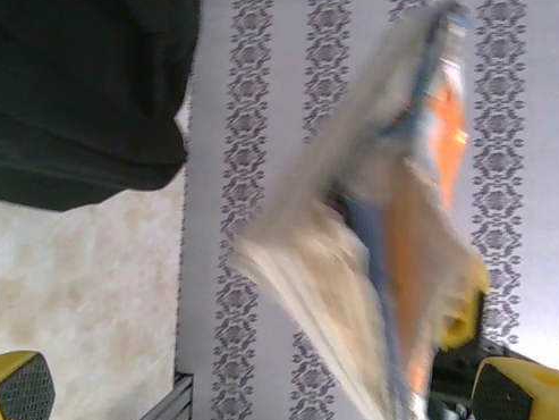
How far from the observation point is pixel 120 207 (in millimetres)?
480

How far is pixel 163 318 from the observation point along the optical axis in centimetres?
61.0

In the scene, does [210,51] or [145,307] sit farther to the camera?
[210,51]

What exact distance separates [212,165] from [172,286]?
22.8 cm

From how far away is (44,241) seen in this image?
35.5 centimetres

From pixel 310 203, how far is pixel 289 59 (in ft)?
2.220

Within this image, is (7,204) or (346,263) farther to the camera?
(7,204)

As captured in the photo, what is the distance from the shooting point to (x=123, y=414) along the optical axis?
500mm

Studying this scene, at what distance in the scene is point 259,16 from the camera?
77.5 centimetres

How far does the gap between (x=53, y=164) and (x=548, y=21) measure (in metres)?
0.759

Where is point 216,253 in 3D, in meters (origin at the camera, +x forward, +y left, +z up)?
(0.754, 0.108, -0.074)

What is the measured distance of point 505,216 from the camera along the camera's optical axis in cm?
69.3

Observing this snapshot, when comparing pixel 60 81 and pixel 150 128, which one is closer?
pixel 60 81

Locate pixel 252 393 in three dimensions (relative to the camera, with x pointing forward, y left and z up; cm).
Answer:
(73.1, 4.5, -30.2)

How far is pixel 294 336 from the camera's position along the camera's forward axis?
28.66 inches

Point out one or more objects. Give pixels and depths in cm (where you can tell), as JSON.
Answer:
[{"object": "book", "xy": [390, 244]}, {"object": "bag", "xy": [50, 51], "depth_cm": 23.4}]

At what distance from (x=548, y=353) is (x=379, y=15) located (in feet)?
1.927

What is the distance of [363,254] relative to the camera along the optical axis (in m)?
0.135
